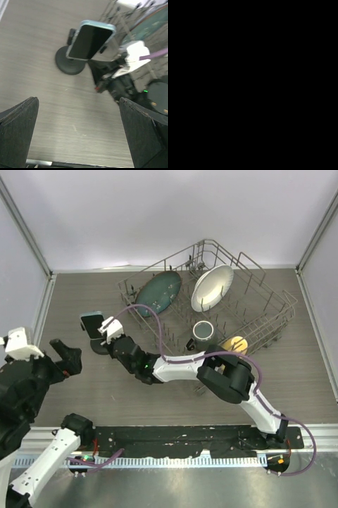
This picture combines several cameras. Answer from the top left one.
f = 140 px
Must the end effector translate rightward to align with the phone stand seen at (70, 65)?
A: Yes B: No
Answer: B
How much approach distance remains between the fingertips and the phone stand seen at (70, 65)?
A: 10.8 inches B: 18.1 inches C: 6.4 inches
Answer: A
